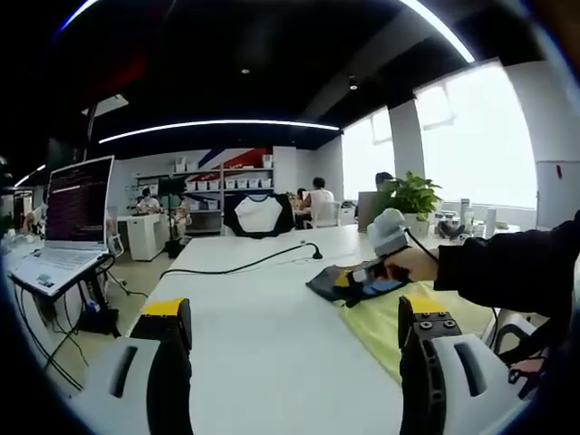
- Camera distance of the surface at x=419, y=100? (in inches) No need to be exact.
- ~85 in
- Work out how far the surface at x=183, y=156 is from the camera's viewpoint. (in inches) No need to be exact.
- ~184 in
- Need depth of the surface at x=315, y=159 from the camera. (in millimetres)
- ~5814 mm
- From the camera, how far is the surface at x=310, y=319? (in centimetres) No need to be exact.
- ~32 cm
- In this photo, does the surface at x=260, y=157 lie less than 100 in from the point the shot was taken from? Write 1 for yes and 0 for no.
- 0
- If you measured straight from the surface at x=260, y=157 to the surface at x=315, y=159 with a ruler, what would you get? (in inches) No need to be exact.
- ~68 in
